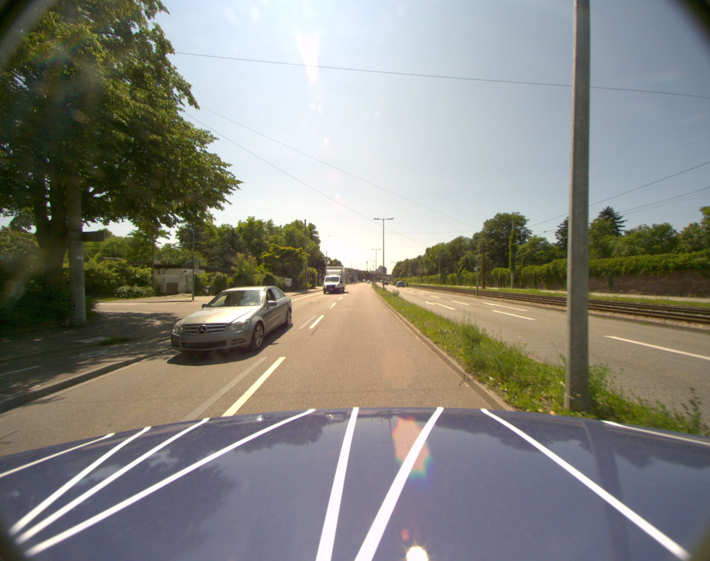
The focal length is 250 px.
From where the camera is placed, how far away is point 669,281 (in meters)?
19.0

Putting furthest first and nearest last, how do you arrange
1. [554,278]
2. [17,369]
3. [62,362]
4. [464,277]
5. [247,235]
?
[247,235] > [464,277] > [554,278] > [62,362] > [17,369]

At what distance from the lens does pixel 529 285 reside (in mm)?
35108

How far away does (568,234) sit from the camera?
8.11 feet

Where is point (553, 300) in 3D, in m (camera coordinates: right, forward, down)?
(15.14, 19.13, 1.29)

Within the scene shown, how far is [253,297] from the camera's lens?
22.9 ft

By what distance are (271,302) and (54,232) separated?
872cm

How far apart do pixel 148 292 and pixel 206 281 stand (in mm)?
4999

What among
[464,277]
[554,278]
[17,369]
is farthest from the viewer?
[464,277]

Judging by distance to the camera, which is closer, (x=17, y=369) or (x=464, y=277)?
(x=17, y=369)

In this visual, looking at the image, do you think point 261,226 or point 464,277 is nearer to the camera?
point 464,277

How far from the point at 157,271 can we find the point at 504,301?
37.1 metres

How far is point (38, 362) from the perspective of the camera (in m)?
5.42

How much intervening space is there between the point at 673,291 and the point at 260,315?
95.8 feet

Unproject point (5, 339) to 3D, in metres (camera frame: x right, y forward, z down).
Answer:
(-9.38, 6.67, 1.51)

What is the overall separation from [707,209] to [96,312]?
111 ft

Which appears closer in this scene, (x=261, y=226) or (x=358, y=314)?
(x=358, y=314)

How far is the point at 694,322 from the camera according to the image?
31.9 ft

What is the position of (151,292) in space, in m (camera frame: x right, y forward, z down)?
(-20.22, 24.61, 0.94)

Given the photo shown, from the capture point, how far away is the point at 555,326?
9108mm

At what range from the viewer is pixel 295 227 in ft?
244

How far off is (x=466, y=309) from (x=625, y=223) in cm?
9598

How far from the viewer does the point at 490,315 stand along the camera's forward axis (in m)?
11.7
